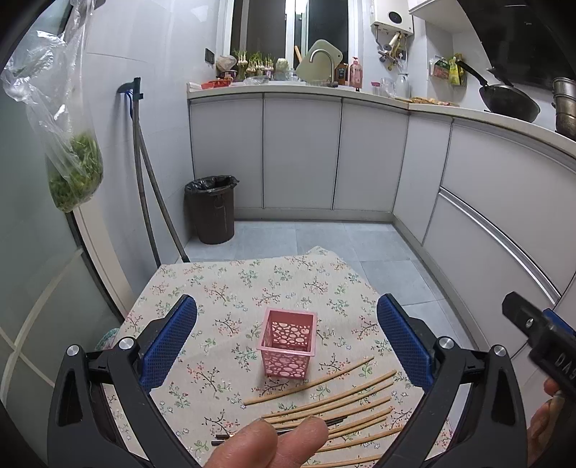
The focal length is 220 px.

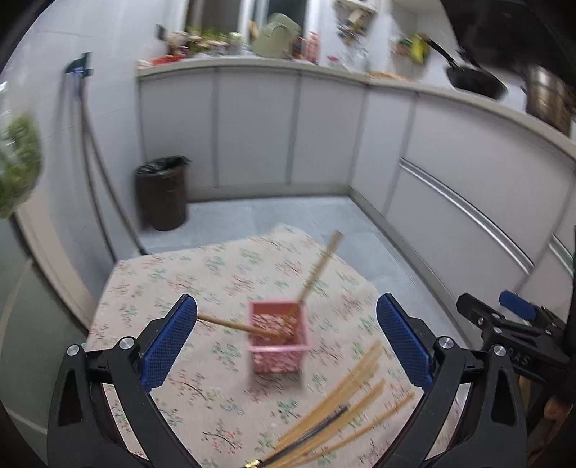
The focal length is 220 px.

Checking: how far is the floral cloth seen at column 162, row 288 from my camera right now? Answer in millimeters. Roughly 384 mm from the viewpoint.
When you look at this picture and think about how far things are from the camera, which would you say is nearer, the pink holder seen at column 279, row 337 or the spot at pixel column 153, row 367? The spot at pixel column 153, row 367 is in front.
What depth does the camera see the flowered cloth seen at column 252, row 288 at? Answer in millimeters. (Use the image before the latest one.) Estimated at 485 mm.
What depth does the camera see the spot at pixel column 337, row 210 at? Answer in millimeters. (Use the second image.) The camera is 1268 mm from the spot at pixel column 337, row 210.
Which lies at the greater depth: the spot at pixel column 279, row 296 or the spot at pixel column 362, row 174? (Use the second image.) The spot at pixel column 362, row 174 is the farther one.
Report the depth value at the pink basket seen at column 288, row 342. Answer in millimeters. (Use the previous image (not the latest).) 354 mm.
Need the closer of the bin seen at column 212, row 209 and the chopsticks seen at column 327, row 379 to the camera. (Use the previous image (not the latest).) The chopsticks.
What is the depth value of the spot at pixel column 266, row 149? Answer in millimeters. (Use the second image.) Approximately 1108 mm.
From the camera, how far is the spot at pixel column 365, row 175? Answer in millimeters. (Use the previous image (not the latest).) 1193 mm, roughly.
